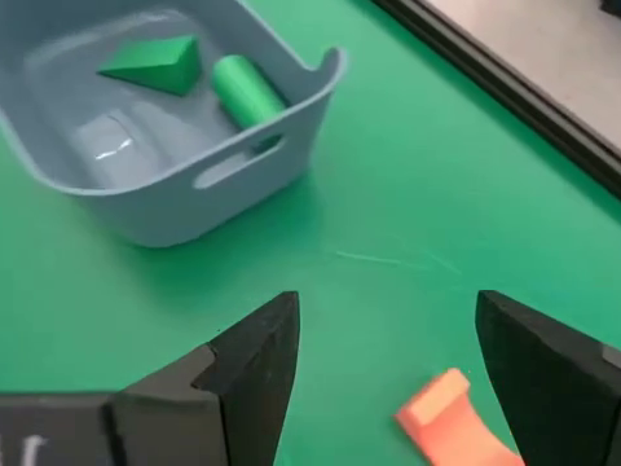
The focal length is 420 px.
What advance is still needed to bring the fingertips level with the grey bin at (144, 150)? Report lengths in millimeters.
=> 143 mm
In order to align with the grey bin, should the arm translate left or right?
=> left
How far is the grey bin from the tool's pointing line, up or down, in the wrist camera image? Report lengths in millimeters.
=> 17 mm up
